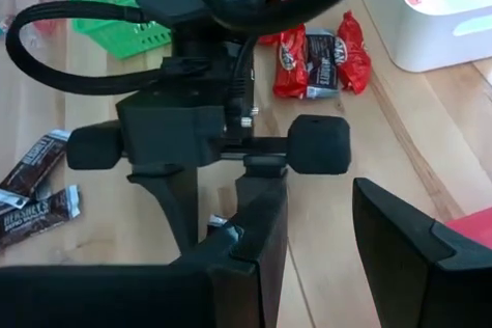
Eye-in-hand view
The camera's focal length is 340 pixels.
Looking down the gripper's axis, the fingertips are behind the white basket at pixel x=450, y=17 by 7 in.
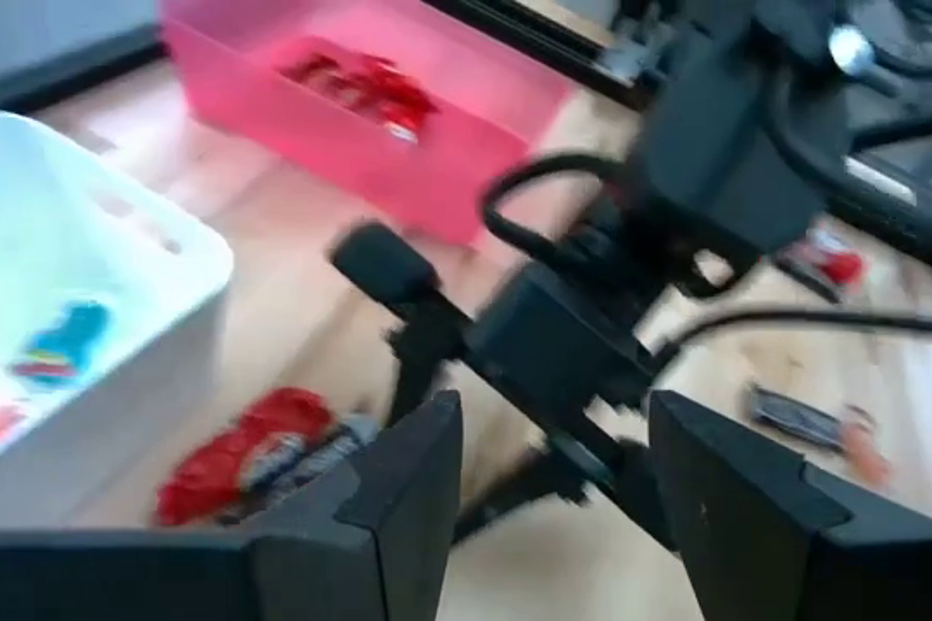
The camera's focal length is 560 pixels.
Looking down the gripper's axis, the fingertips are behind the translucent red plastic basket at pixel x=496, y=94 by 17 in.
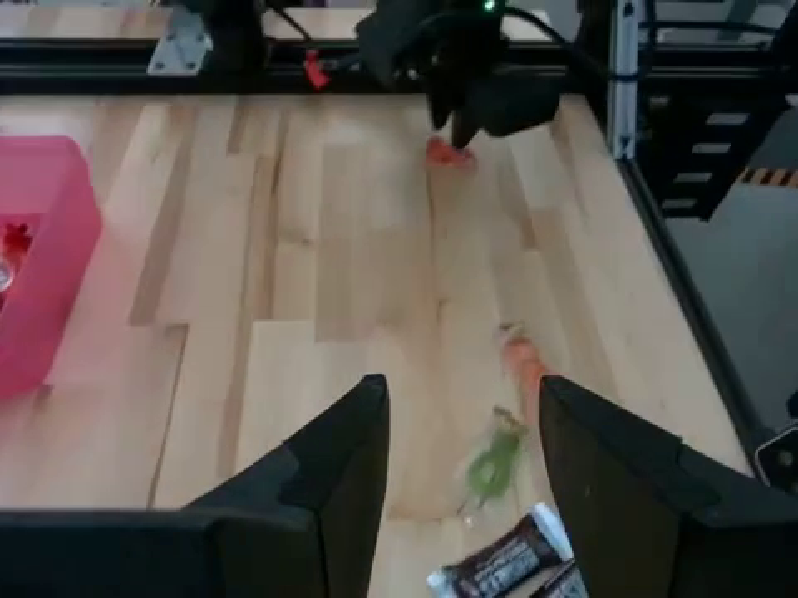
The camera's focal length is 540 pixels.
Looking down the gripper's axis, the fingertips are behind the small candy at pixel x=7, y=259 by 10 in.
